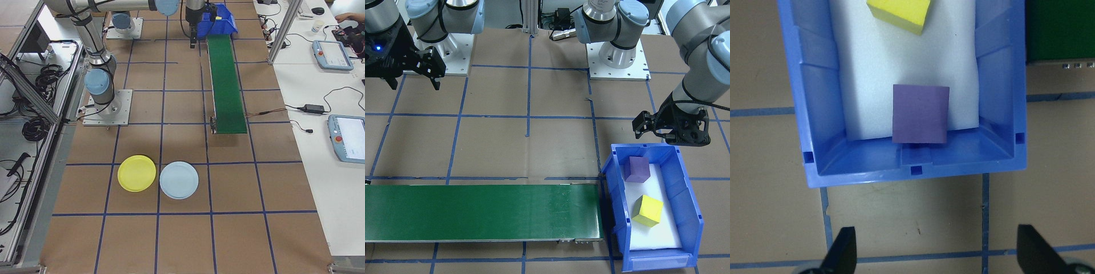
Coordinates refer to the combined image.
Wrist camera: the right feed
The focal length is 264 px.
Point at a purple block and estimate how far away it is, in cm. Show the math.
Position in the image: (920, 113)
Edges: (920, 143), (921, 85)
Apparent span = √((921 − 920)² + (143 − 85)²) = 58 px
Actual span ≈ 6.1 cm
Distance = focal length × actual span / apparent span = 264 × 6.1 / 58 = 27.8 cm
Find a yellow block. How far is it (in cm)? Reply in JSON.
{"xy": [899, 13], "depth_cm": 26.1}
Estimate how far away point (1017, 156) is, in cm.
24.1
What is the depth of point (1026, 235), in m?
0.128
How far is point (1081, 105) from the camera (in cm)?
37.3
